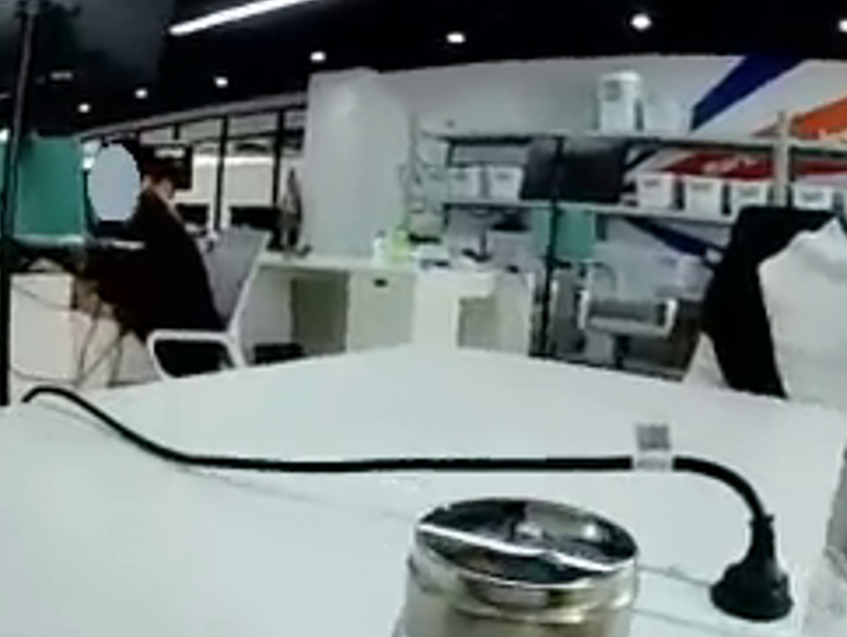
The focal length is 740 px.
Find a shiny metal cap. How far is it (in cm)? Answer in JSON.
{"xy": [523, 586], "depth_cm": 12.1}
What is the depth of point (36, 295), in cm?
181.6
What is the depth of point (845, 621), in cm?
9.7
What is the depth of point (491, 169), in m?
5.255
